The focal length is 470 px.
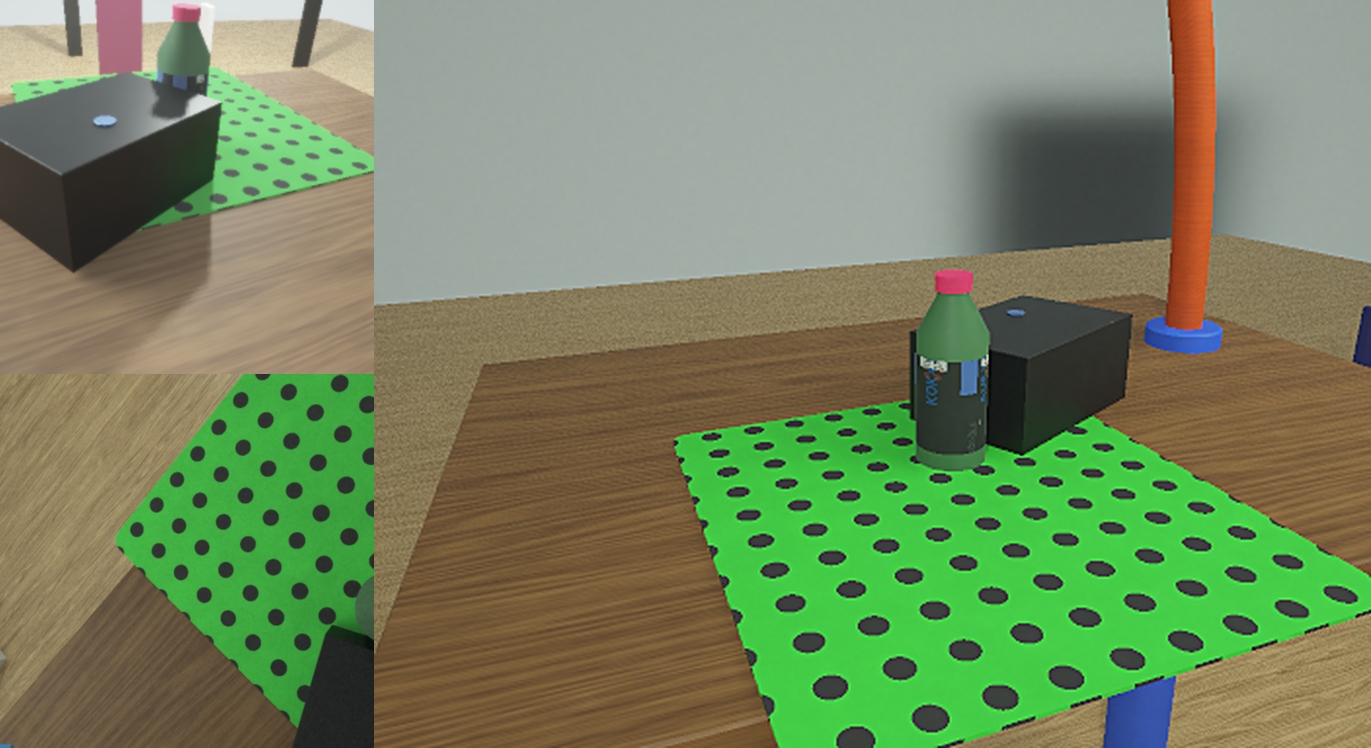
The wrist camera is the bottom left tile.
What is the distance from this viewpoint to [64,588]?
1.52m

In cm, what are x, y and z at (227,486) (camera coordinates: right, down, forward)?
(4.8, -8.7, 53.6)

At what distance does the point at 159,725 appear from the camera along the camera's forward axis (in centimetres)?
56.1

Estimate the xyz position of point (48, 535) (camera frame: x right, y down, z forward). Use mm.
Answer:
(-446, -85, 1551)

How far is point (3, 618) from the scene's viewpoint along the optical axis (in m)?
1.61

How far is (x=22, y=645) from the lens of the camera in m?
1.57

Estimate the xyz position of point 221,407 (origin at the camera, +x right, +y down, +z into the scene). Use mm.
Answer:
(41, -179, 542)

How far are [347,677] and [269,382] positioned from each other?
332 mm

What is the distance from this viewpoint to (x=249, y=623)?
1.710 ft

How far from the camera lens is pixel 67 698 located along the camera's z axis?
1.998 feet

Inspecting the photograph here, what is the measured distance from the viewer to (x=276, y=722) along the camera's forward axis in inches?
20.04

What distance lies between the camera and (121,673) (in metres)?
0.58

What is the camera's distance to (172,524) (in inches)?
22.05
